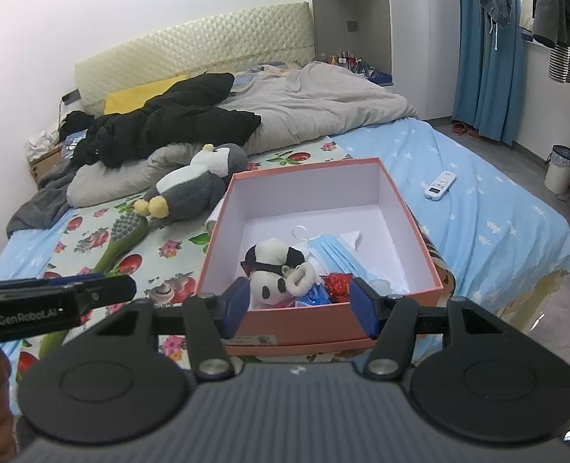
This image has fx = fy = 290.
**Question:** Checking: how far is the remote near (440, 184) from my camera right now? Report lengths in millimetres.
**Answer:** 636 millimetres

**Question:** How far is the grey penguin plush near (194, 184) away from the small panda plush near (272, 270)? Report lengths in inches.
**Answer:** 12.4 inches

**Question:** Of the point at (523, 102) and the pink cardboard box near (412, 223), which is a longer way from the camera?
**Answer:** The point at (523, 102)

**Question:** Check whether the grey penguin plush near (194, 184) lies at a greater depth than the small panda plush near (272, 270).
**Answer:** Yes

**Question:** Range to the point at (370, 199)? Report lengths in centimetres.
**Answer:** 61.5 centimetres

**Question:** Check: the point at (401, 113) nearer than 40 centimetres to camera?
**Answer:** No

